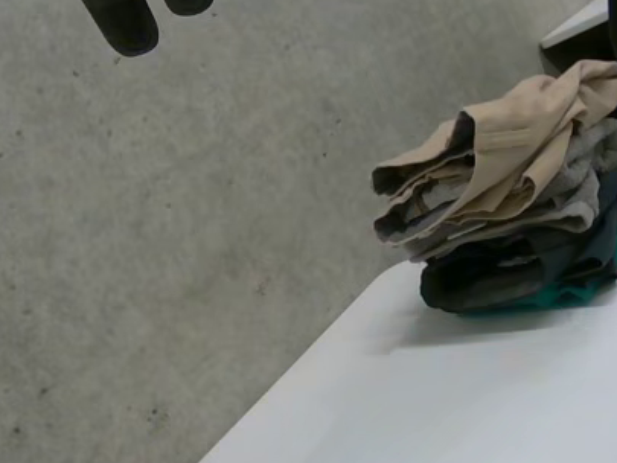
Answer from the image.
**If I'm looking through this camera, how far away is the spot at pixel (582, 175)? Report lengths in cm. Return JSON.**
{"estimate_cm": 51.0}

**distance the spot at pixel (207, 111) and the spot at pixel (533, 419)
Report lengths in cm. Return JSON.**
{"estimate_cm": 56.3}

**Find which of the spot at pixel (533, 419) and the spot at pixel (427, 108) lies farther from the camera. Return JSON.**
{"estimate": "spot at pixel (427, 108)"}

**Distance of the spot at pixel (546, 235) from the lens? Report lengths in cm. Return JSON.**
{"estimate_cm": 51.2}

**Which is farther from the spot the photo was taken from, the spot at pixel (454, 323) or the spot at pixel (207, 111)? Return JSON.**
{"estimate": "spot at pixel (207, 111)"}

**Estimate the camera's range to the spot at pixel (439, 101). Report lengths in cm. Return JSON.**
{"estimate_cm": 119.2}

**Using depth, how far is the spot at pixel (582, 175) from the spot at pixel (454, 323)? Report lengths in cm. Return JSON.**
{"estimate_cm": 22.1}

